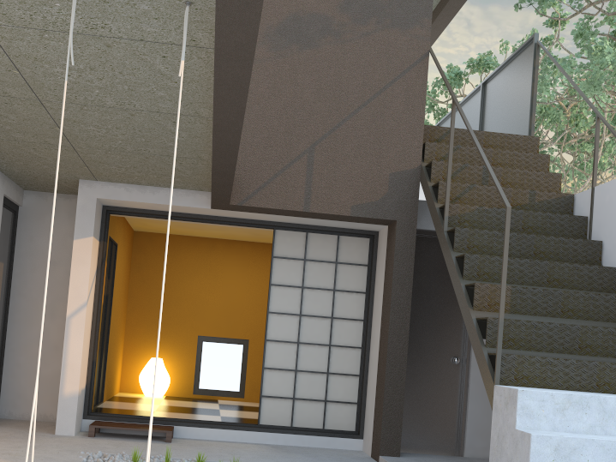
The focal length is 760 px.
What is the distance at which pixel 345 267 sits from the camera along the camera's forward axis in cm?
716

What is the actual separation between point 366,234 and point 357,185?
80cm

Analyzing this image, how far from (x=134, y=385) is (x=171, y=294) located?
1.25m

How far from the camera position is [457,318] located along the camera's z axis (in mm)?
6864

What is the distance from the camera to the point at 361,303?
23.4ft

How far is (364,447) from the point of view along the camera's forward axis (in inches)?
266

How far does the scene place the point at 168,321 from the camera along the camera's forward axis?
31.2 feet

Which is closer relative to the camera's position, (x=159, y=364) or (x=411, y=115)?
(x=411, y=115)

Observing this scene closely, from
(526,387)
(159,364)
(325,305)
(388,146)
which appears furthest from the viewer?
(159,364)

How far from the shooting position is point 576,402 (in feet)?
13.4

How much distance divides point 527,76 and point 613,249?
258 cm

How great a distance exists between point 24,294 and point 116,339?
1.70 meters

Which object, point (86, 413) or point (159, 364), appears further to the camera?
point (159, 364)

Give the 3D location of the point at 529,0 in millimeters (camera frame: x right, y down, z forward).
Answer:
(2193, -2278, 7915)

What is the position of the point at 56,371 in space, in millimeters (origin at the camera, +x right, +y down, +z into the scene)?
(-2390, 1332, 7008)

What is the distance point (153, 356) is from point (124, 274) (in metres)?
1.20

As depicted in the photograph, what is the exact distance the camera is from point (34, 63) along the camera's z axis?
145 inches

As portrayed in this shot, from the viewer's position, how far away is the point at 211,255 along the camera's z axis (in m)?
9.70

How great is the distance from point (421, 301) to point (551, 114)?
6.25 meters

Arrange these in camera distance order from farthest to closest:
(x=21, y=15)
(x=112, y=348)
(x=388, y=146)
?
1. (x=112, y=348)
2. (x=388, y=146)
3. (x=21, y=15)

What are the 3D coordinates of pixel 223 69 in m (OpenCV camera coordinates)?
(-0.35, -0.66, 3.19)

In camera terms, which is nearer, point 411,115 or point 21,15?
point 21,15

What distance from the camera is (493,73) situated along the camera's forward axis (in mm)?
8416
